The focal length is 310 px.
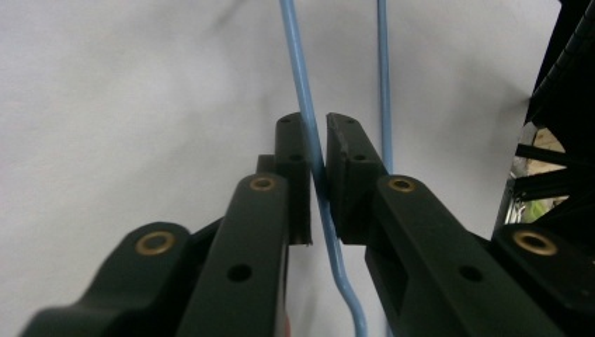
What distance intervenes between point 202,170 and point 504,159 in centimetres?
19.8

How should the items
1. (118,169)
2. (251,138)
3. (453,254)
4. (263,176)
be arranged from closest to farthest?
(453,254) → (263,176) → (118,169) → (251,138)

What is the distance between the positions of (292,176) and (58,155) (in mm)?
75

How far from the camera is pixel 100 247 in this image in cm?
9.4

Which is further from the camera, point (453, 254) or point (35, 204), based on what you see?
point (35, 204)

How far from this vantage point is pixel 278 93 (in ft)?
0.454

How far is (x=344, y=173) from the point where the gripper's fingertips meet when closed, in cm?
2.5

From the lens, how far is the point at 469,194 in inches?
7.08

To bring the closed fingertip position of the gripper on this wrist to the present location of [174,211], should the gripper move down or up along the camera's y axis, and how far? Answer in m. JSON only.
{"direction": "down", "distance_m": 0.020}

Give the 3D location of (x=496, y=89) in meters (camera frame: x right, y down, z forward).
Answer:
(0.146, -0.058, 0.222)

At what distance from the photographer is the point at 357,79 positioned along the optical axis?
162 mm

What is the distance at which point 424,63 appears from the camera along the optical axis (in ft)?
0.630

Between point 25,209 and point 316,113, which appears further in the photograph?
point 316,113

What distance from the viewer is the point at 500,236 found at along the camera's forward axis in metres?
0.064

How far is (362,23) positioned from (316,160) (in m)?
0.115

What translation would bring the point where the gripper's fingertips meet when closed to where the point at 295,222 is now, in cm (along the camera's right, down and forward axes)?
(-0.5, 2.0, -2.0)

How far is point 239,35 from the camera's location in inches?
5.37

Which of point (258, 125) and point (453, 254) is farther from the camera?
point (258, 125)

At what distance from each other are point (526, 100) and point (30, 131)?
0.303 m

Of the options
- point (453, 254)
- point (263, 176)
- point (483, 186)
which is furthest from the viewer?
point (483, 186)

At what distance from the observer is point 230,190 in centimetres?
11.8

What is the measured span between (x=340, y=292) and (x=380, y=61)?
0.126m

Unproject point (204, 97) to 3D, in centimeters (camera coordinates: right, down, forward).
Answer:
(-3.8, -2.9, 12.2)

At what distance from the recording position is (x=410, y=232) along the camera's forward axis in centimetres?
6.2

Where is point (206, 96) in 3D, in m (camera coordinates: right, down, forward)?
(-0.037, -0.029, 0.123)

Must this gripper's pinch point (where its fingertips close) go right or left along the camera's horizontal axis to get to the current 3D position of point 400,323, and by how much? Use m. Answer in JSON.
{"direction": "right", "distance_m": 0.017}

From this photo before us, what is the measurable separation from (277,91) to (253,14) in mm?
40
